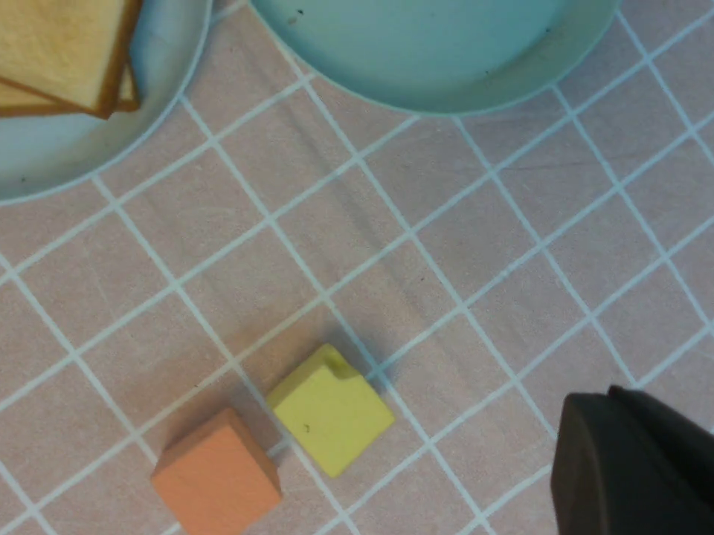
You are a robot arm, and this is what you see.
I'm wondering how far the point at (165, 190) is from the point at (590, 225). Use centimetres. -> 20.8 cm.
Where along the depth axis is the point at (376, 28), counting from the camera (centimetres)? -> 32.6 cm.
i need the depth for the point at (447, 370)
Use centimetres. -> 31.7 cm.
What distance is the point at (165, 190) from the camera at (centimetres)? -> 29.8 cm.
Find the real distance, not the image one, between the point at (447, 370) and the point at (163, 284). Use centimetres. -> 13.6 cm.
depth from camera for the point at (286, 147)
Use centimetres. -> 31.1 cm.
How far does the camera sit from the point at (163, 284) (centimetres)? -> 29.3 cm.
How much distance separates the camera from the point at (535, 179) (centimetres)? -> 33.8 cm.
